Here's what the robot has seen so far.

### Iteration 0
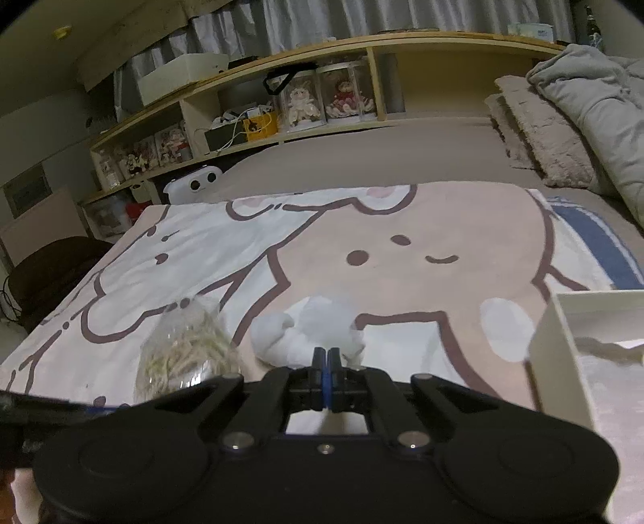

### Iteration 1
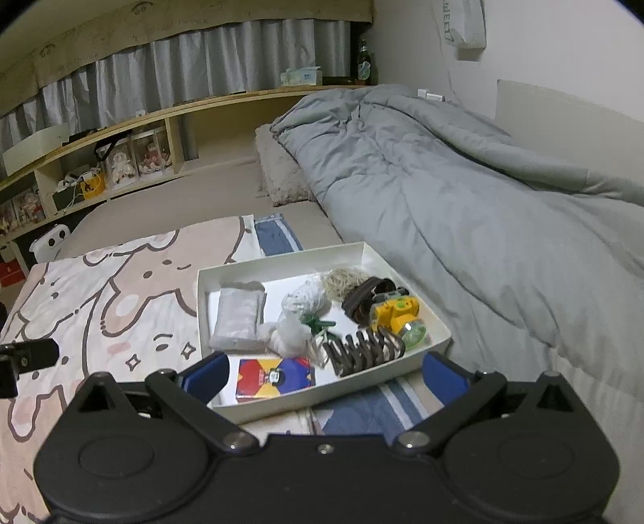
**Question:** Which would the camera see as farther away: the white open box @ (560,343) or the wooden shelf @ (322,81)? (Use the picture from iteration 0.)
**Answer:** Looks like the wooden shelf.

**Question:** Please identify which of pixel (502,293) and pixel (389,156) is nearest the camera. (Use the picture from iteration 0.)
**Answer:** That would be pixel (502,293).

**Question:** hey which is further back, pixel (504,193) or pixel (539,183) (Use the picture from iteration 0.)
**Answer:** It's pixel (539,183).

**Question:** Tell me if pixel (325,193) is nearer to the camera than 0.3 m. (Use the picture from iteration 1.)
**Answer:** No.

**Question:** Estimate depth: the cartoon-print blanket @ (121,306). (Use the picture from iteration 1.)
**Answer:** Around 0.488 m.

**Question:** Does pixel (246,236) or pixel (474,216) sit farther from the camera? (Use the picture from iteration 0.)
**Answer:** pixel (246,236)

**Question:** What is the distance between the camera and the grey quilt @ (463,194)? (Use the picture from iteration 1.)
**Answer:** About 0.468 m from the camera.

